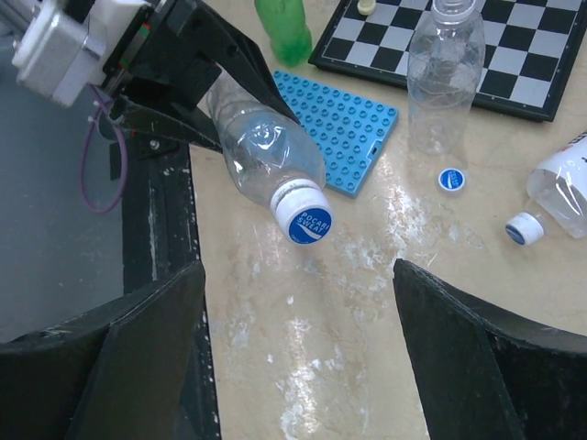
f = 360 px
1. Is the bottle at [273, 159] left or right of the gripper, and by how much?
Left: 1.4 cm.
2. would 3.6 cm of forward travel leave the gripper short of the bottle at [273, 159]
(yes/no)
Yes.
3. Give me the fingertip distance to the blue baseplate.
Roughly 34.9 cm.
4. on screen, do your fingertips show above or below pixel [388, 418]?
Above.
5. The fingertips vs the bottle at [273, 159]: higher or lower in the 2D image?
Lower.
